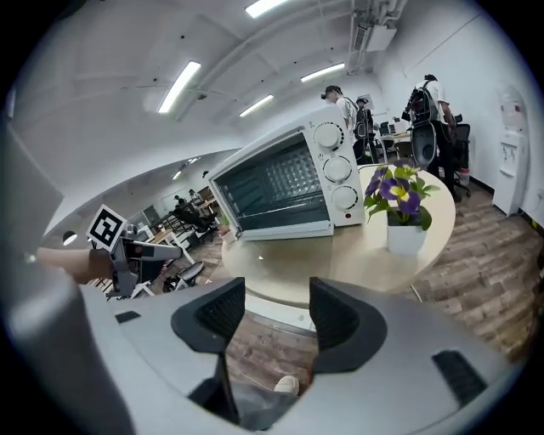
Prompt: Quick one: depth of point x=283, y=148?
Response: 29.5 cm

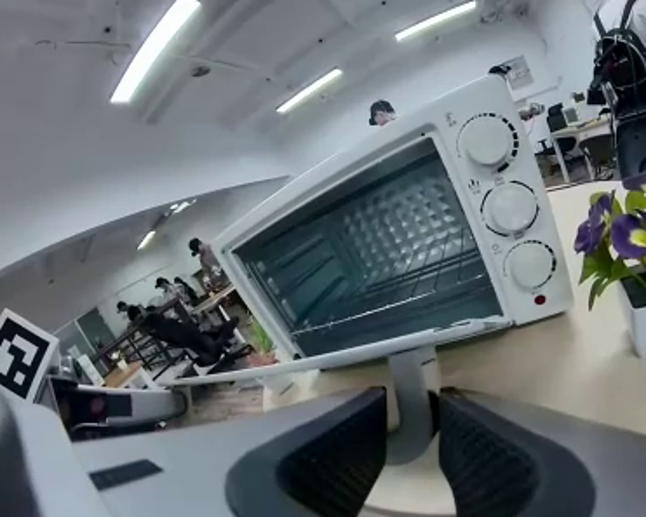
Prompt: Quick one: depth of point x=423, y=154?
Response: 25.2 cm

